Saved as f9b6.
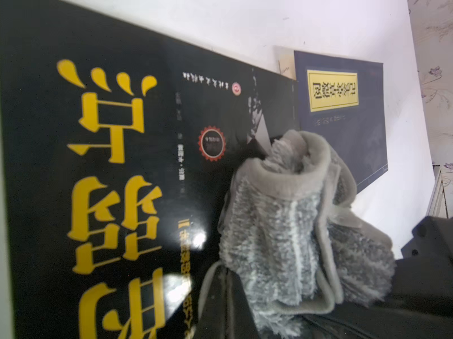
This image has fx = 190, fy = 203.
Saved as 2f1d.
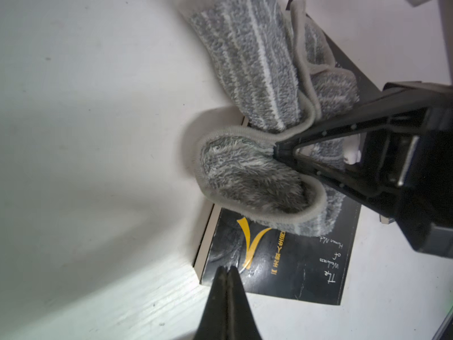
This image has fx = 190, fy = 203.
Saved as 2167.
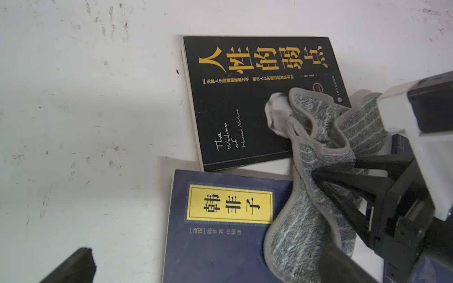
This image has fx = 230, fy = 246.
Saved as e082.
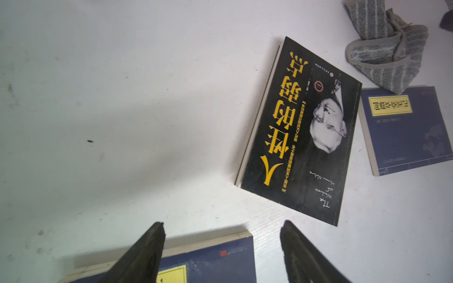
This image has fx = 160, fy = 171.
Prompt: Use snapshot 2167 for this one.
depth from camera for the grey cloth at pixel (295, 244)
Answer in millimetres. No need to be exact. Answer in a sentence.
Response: Looking through the camera, the grey cloth at pixel (295, 244) is about 249 millimetres away.

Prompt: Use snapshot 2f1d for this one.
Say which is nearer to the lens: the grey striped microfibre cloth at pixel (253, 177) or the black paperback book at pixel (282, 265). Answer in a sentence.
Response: The nearer to the camera, of the grey striped microfibre cloth at pixel (253, 177) and the black paperback book at pixel (282, 265), is the grey striped microfibre cloth.

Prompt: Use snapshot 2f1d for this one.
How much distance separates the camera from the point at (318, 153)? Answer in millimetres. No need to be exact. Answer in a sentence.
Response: The camera sees the point at (318, 153) at a depth of 127 millimetres.

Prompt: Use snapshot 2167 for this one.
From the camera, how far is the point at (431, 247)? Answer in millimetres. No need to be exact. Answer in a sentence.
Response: The z-distance from the camera to the point at (431, 247) is 201 millimetres.

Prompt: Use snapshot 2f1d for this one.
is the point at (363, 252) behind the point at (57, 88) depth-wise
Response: Yes.

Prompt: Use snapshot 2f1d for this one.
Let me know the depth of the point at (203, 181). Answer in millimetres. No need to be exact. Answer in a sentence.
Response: The camera is separated from the point at (203, 181) by 118 millimetres.

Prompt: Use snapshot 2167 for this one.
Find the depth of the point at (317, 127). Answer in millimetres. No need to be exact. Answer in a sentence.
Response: Measured from the camera, the point at (317, 127) is 285 millimetres away.

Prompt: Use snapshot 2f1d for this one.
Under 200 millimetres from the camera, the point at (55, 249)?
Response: Yes.

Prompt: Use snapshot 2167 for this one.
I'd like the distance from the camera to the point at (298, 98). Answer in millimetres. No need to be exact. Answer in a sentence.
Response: The camera is separated from the point at (298, 98) by 286 millimetres.

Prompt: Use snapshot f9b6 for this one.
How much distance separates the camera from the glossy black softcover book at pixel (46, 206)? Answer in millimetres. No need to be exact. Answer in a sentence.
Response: The z-distance from the camera to the glossy black softcover book at pixel (46, 206) is 69 millimetres.

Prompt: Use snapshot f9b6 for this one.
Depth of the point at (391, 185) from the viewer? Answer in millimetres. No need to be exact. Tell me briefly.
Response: The scene depth at the point at (391, 185) is 275 millimetres.

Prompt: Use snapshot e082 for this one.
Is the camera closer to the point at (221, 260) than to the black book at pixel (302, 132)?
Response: Yes.

